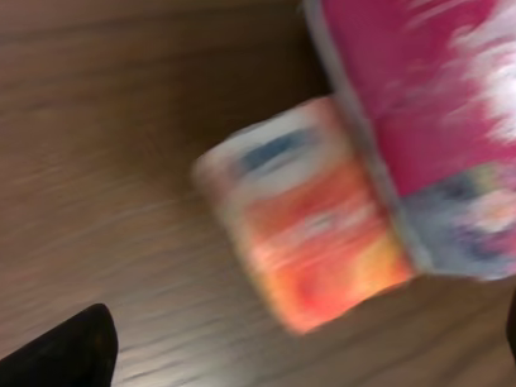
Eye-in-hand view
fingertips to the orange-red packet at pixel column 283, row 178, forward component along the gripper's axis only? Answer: 5.4cm
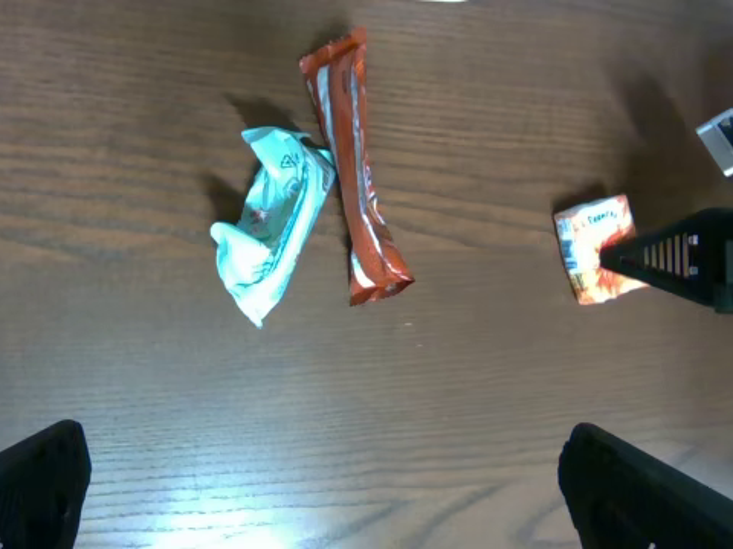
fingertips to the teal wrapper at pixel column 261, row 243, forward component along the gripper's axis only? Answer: 19.4cm
